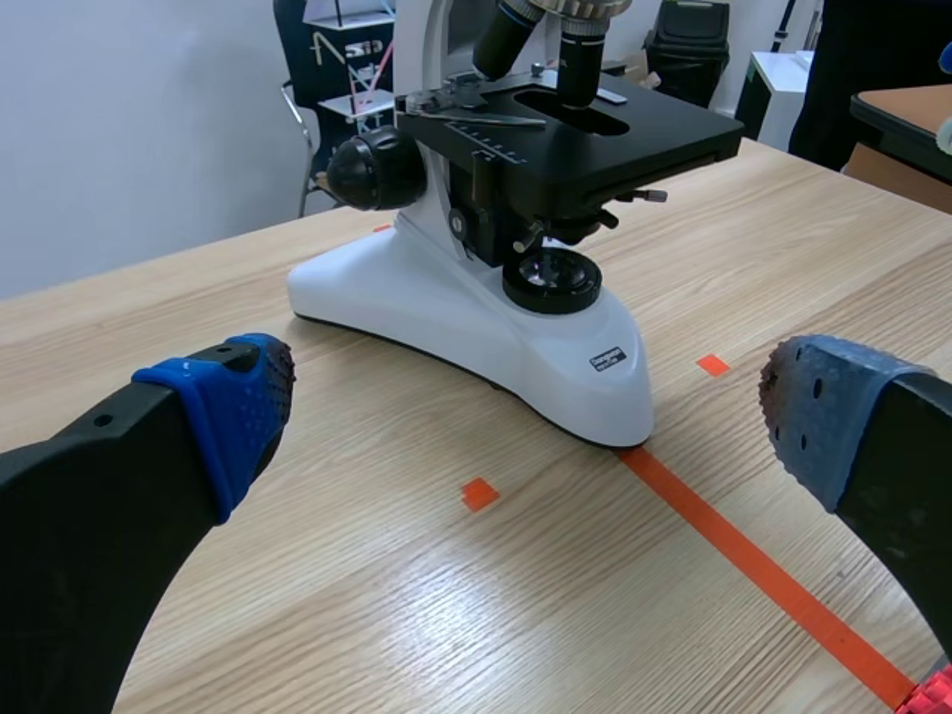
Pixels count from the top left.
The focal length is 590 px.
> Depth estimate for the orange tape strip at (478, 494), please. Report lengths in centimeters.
35.2
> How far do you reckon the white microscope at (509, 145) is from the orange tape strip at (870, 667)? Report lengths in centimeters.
30.6
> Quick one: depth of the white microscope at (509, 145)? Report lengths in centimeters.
27.9
